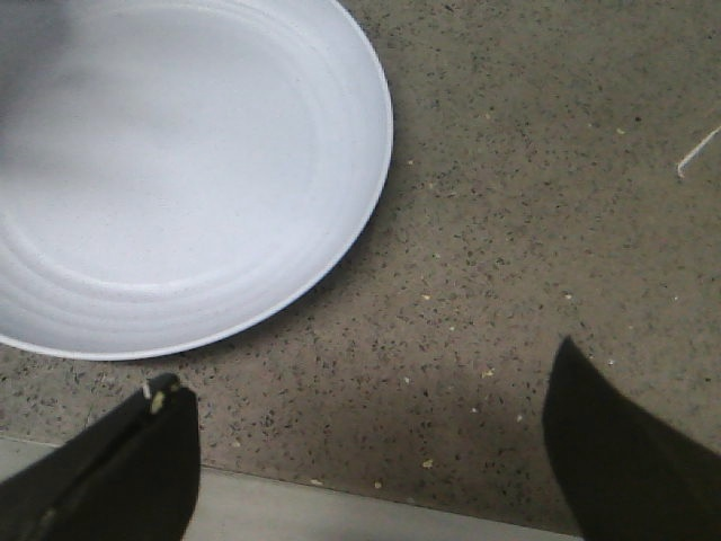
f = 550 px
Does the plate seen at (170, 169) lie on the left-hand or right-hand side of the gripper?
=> Left
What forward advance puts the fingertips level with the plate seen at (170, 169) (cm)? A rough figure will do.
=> About 17 centimetres
